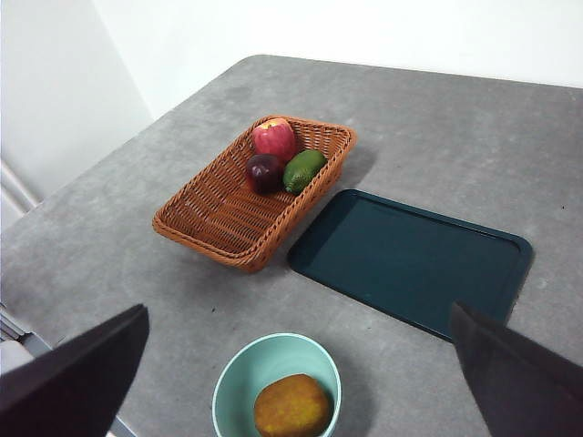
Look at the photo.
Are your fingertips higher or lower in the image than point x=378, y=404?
higher
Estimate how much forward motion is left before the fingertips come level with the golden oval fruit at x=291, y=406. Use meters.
0.185 meters
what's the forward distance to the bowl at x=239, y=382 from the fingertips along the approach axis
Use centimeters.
22.6 centimeters
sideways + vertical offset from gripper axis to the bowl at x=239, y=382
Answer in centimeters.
left 6.1 centimeters, then down 23.7 centimeters
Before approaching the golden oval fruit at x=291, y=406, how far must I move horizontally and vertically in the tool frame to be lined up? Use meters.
left 0.007 meters, then down 0.226 meters
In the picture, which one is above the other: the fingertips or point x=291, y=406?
the fingertips
